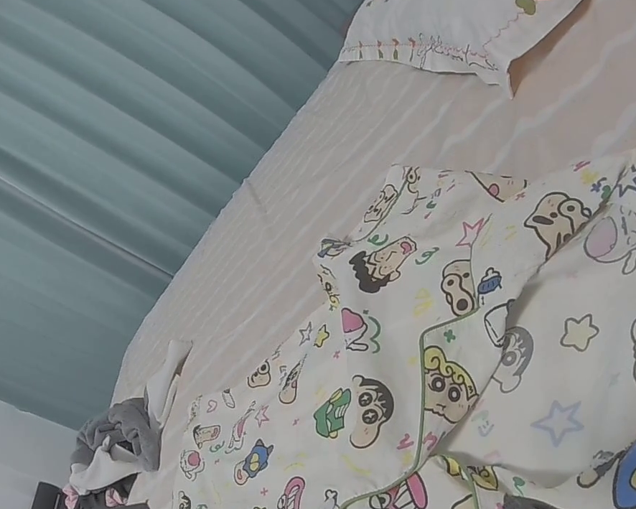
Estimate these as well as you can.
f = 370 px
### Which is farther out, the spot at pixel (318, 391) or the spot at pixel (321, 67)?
The spot at pixel (321, 67) is the farther one.

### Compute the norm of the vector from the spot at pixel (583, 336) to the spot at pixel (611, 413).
They're about 4.5 centimeters apart.

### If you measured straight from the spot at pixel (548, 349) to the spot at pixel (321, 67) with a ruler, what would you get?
Around 148.9 centimeters, point to point.

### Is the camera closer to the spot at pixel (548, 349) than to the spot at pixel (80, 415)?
yes

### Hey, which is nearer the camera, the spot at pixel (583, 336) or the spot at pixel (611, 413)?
The spot at pixel (611, 413), by the look of it.

